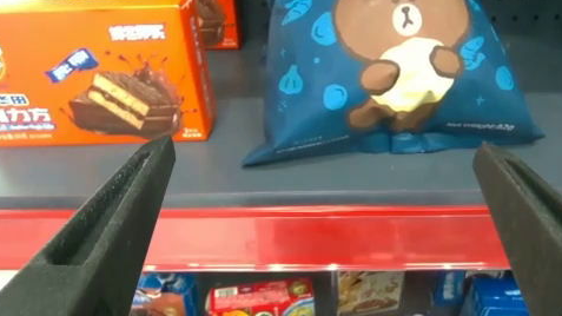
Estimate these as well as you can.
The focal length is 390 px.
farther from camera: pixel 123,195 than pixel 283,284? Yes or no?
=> no
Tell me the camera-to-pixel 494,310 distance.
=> roughly 47.9 cm
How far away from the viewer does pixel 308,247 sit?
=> roughly 23.7 cm
